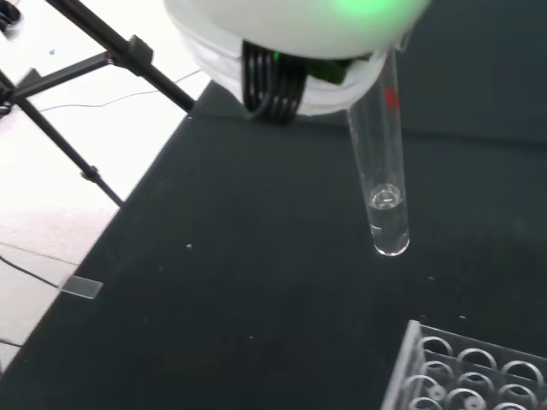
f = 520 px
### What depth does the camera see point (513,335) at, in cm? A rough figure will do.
Estimated at 37 cm.

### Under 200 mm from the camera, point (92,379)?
no

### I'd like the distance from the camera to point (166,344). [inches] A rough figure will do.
It's about 17 in away.

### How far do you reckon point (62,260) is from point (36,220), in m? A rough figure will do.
~0.25 m

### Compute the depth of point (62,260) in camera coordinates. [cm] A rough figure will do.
173 cm, roughly.

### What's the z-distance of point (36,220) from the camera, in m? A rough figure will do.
It's about 1.89 m away.

